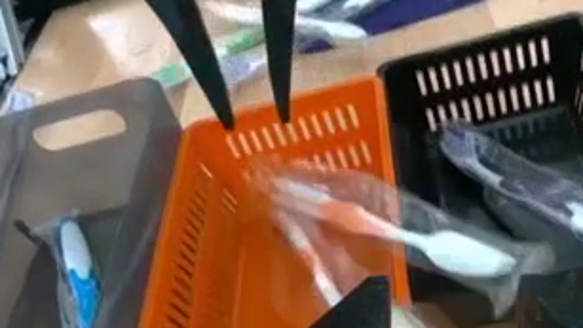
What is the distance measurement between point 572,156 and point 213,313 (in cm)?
20.2

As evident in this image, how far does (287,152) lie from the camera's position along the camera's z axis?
0.35 m

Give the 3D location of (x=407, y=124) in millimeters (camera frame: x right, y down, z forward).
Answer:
(64, -22, 332)

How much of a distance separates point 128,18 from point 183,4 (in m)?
0.41

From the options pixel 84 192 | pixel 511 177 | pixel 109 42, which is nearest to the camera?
pixel 511 177

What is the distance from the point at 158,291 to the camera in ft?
0.90

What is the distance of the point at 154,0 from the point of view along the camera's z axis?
0.760 ft

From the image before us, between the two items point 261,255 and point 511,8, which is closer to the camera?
point 261,255

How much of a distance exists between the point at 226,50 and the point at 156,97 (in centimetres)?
17.6

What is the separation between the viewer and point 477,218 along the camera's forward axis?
0.30m

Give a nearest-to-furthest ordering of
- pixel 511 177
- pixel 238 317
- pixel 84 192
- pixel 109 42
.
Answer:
pixel 511 177
pixel 238 317
pixel 84 192
pixel 109 42

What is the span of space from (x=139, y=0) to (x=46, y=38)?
3.88 inches

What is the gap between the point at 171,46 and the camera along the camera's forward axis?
0.55 metres

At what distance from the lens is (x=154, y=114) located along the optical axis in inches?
12.86

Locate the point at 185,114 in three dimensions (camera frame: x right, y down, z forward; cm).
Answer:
(-7.5, -3.6, 47.1)

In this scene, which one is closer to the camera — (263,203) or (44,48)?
(263,203)

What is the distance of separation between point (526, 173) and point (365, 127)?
0.10 meters

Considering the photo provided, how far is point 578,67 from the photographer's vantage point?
1.009 ft

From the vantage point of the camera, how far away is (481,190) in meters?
0.32

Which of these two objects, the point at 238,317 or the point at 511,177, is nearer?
the point at 511,177

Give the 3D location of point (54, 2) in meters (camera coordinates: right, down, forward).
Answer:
(-0.240, -0.165, 0.685)

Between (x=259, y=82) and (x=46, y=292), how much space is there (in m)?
0.20

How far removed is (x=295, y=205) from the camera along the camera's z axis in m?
0.32
